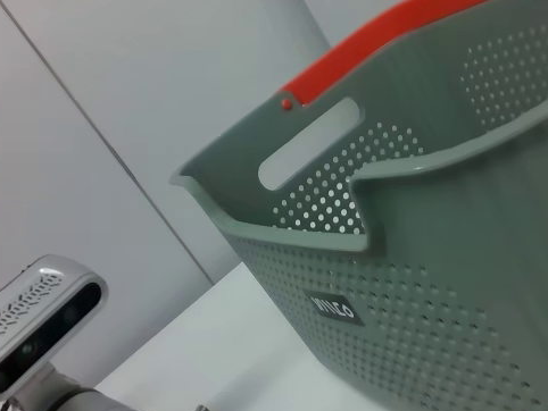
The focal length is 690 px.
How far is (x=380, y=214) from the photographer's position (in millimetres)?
273

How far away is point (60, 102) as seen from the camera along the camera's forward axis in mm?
831

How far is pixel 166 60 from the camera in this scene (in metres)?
0.883

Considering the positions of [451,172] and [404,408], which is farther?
[404,408]

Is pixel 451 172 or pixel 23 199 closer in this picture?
pixel 451 172

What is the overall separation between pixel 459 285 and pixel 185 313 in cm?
62.0

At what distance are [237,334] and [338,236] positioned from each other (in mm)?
414

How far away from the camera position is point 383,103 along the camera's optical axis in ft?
1.918

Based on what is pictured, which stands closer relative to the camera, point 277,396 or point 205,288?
point 277,396

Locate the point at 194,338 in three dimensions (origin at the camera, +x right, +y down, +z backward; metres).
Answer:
(-0.088, 0.149, -0.769)

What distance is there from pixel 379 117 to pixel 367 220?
324 millimetres

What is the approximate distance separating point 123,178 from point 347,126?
0.335 metres

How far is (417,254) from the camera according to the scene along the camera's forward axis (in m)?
0.277

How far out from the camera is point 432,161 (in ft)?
0.741

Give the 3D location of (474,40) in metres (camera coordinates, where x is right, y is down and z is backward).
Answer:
(0.153, -0.126, -0.528)

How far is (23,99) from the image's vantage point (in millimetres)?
813

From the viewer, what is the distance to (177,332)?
0.818 metres

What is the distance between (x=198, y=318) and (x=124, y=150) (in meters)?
0.229

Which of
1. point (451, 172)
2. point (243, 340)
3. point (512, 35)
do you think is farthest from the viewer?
point (243, 340)

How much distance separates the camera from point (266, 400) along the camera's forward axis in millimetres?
563

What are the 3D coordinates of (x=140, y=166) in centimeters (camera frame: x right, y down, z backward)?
(-16.7, -4.9, -87.6)

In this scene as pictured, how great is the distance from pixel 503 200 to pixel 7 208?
69.6cm

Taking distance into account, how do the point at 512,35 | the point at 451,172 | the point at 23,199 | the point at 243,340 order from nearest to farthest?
the point at 451,172, the point at 512,35, the point at 243,340, the point at 23,199
